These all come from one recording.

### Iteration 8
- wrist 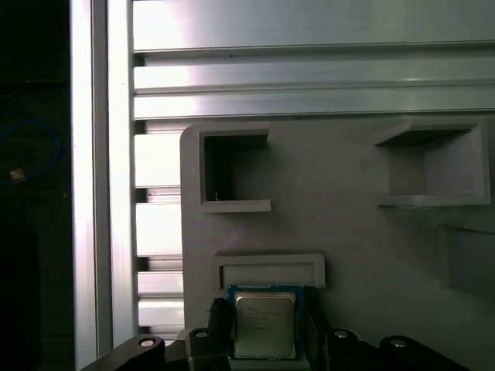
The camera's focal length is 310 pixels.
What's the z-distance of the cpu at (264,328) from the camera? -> approx. 14.8cm
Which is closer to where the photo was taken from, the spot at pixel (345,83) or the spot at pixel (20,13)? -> the spot at pixel (345,83)
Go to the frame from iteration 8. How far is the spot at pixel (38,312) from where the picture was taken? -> approx. 104.5cm
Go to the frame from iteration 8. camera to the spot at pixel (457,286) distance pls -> approx. 15.9cm

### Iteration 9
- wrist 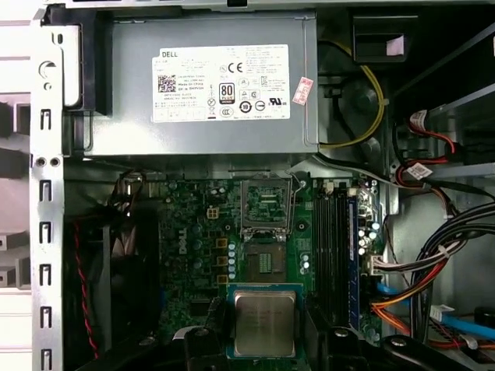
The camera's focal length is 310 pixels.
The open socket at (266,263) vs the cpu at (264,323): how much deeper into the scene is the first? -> approx. 16.5cm
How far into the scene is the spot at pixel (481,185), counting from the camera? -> approx. 25.2cm
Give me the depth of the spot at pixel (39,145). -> approx. 16.2cm
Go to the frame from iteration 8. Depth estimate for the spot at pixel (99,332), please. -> approx. 17.8cm
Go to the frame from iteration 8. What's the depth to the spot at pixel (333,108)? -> approx. 17.7cm
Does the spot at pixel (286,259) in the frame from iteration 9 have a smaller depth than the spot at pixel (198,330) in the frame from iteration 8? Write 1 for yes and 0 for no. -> 0
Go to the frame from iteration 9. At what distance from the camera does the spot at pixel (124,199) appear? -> approx. 26.6cm
